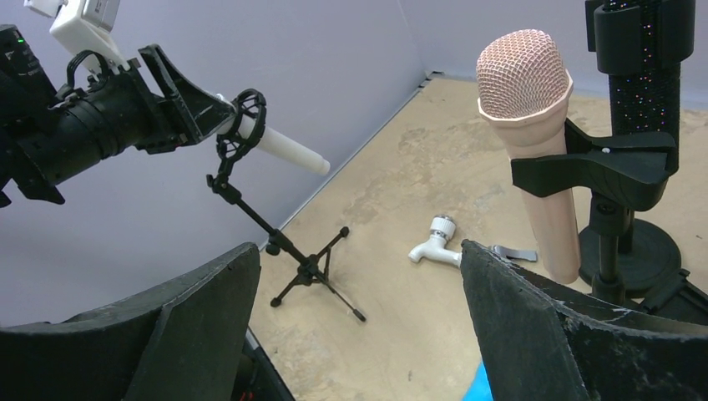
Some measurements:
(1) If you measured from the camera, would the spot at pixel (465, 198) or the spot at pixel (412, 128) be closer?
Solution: The closer one is the spot at pixel (465, 198).
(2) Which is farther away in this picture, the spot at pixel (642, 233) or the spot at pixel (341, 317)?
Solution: The spot at pixel (341, 317) is further away.
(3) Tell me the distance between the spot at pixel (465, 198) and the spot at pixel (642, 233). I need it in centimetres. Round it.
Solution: Straight line: 25 centimeters.
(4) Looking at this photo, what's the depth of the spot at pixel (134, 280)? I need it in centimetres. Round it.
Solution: 72 centimeters.
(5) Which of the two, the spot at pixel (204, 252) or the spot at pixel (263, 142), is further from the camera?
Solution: It's the spot at pixel (204, 252).
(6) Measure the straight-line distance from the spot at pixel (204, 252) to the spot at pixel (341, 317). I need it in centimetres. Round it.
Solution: Estimated: 38 centimeters.
